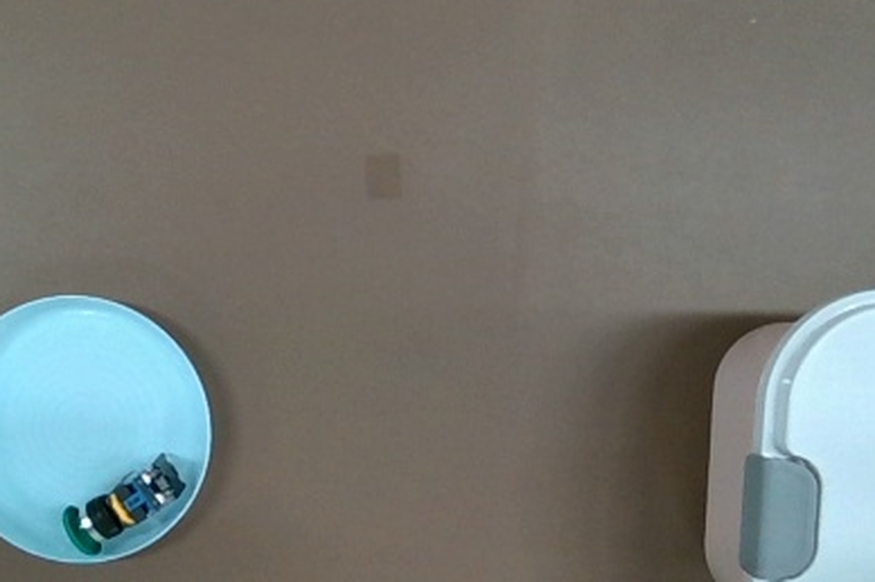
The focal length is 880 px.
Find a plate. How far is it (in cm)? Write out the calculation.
Location: (73, 389)
Edge pixels: (76, 296), (76, 562)
Size in pixels = 562 - 296 = 266 px
Actual size ~ 18.3 cm
Distance = focal length * actual size / size in pixels = 880 * 18.3 / 266 = 60.5 cm
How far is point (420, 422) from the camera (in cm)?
60.7
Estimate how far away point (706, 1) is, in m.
0.574
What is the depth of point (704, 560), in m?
0.612
